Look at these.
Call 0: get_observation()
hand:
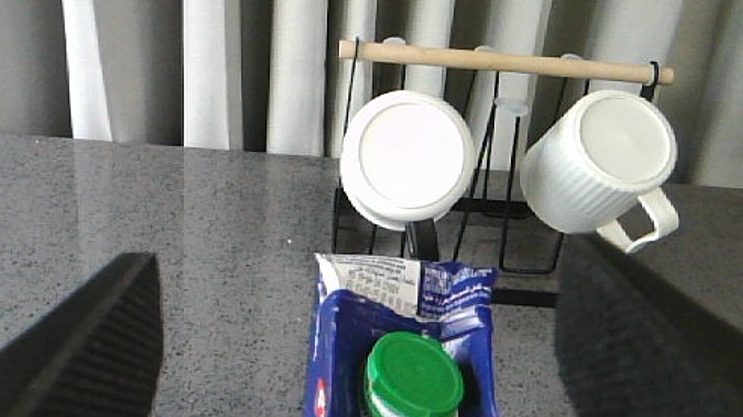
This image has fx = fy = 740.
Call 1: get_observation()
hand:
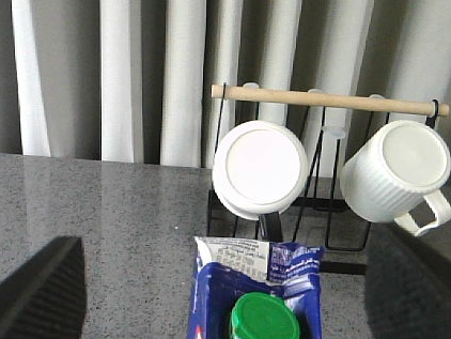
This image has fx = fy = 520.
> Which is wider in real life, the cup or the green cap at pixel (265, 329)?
cup
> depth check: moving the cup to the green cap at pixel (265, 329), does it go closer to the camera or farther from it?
closer
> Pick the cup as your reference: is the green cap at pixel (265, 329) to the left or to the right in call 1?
left
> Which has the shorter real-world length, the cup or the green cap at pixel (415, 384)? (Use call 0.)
green cap
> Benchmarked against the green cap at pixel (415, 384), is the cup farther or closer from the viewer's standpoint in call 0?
farther
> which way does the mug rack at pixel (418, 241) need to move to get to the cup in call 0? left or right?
right
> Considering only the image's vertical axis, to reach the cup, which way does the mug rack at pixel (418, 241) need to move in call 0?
up
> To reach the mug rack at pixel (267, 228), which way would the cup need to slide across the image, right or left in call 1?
left
